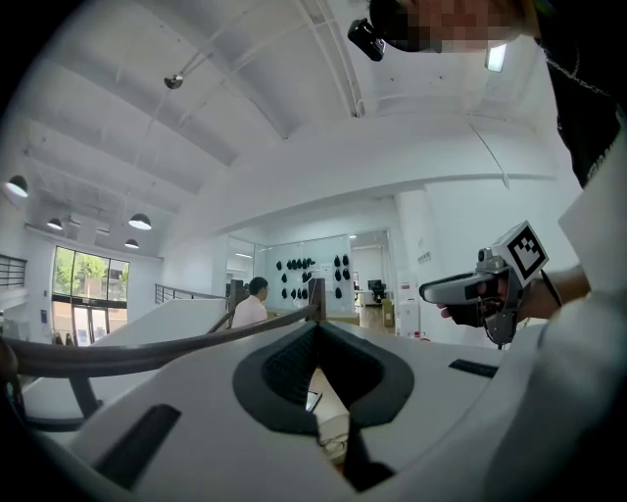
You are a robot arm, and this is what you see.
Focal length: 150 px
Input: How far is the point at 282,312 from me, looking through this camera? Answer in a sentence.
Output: It's about 3.30 m away.
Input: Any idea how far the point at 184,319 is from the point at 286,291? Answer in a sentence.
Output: I get 2.52 m.
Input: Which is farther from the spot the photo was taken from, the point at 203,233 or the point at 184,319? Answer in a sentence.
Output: The point at 203,233 sits farther back.
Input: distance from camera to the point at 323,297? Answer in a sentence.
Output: I'd estimate 1.49 m.
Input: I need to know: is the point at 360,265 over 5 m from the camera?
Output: Yep
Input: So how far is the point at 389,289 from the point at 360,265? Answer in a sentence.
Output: It comes to 1.61 m.
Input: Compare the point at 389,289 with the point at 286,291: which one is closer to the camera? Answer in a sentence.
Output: It looks like the point at 286,291 is nearer.
